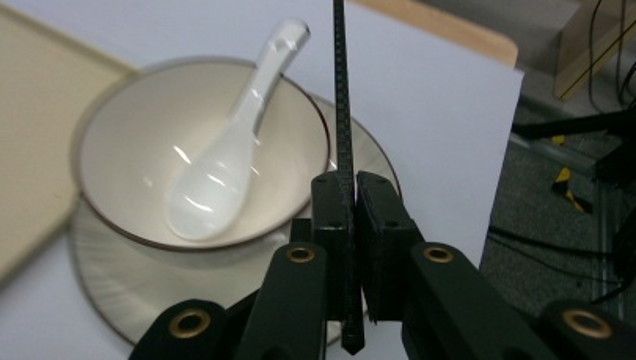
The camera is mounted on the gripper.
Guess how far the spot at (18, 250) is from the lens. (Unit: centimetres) Close to 18.5 cm.
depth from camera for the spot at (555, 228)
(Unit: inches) Close to 39.5 in.
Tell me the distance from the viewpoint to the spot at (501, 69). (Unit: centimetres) Depth: 33.8 cm.
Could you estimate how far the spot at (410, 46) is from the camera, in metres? About 0.340 m from the camera.
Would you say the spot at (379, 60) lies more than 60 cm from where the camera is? No
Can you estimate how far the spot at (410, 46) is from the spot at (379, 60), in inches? That's roughly 1.8 in.
